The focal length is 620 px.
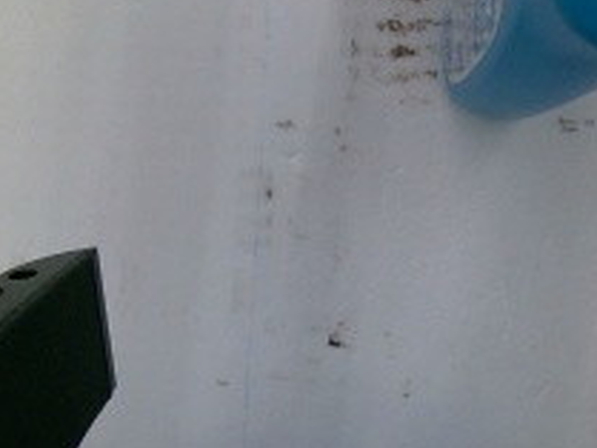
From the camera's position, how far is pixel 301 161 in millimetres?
283

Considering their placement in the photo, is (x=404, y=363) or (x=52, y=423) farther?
(x=404, y=363)

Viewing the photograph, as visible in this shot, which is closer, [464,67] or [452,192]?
[464,67]

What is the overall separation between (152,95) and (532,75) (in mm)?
175

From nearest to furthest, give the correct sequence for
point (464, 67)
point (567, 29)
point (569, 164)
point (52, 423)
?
point (52, 423) → point (567, 29) → point (464, 67) → point (569, 164)

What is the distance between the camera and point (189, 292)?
295 mm

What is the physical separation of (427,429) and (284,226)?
0.390 ft

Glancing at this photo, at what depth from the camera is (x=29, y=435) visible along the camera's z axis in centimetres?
7.7

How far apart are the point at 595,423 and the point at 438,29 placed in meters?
0.198

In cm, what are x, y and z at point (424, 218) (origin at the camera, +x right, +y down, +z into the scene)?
(5.8, -0.2, 28.0)

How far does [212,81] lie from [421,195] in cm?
10.6

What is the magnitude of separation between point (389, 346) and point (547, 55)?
17.1 centimetres

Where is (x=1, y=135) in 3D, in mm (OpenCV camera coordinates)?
(-135, -40, 296)

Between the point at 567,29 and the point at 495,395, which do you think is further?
the point at 495,395

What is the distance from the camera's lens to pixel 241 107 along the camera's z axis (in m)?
0.284

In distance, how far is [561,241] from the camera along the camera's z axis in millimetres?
275

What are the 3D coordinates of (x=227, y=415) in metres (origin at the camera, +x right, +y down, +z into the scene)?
(-0.034, 0.093, 0.300)

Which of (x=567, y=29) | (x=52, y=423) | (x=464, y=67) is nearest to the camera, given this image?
(x=52, y=423)

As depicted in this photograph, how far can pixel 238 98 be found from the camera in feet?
0.930

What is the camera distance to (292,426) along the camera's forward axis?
29.7 cm

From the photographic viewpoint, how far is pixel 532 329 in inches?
11.03

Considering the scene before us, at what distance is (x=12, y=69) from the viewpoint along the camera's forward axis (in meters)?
0.292

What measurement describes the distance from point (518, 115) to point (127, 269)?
18.8 cm
